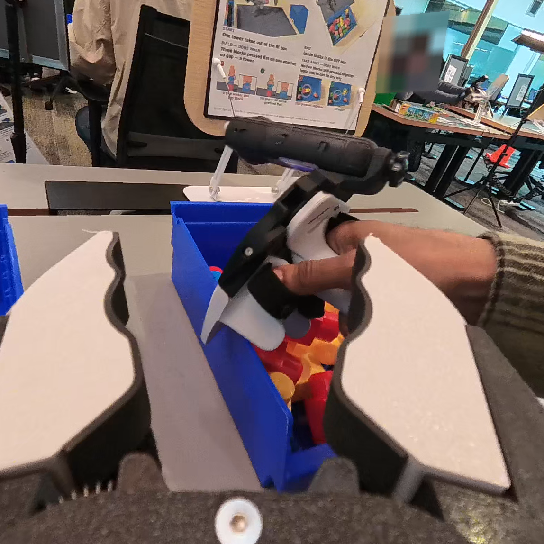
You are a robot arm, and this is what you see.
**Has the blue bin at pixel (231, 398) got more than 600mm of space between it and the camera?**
No.

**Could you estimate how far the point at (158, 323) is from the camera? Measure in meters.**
Roughly 0.40m.

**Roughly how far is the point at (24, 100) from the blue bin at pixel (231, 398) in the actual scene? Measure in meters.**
Roughly 3.71m.

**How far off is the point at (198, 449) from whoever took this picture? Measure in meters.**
Roughly 0.31m.

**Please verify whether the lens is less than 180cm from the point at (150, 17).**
Yes.

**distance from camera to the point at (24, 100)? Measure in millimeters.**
Roughly 3011mm.

